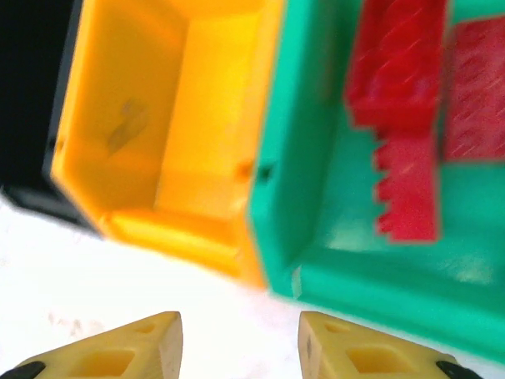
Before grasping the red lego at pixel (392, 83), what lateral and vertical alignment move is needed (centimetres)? right 6.0 cm and up 5.9 cm
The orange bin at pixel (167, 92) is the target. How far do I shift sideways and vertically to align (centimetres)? left 5.1 cm and up 4.3 cm
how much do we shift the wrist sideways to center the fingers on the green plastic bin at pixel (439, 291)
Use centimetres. right 8.1 cm
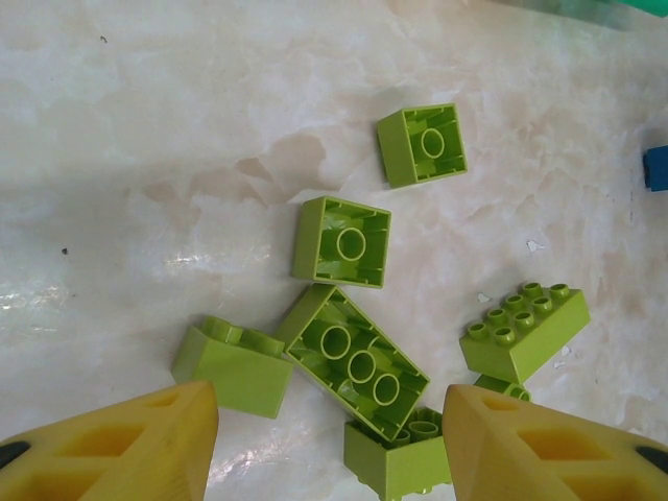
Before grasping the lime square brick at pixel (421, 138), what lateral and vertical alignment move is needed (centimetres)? right 3.9 cm and up 3.9 cm
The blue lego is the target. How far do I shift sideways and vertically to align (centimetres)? right 23.9 cm and up 0.2 cm
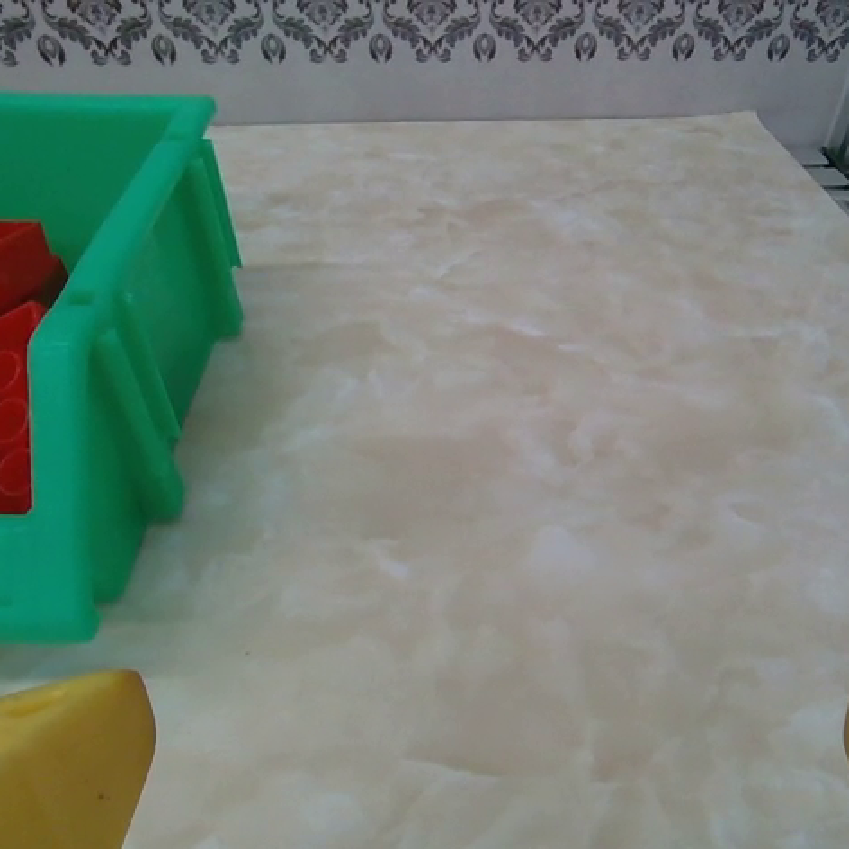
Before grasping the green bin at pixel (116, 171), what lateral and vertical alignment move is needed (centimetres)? left 13.1 cm and up 5.0 cm
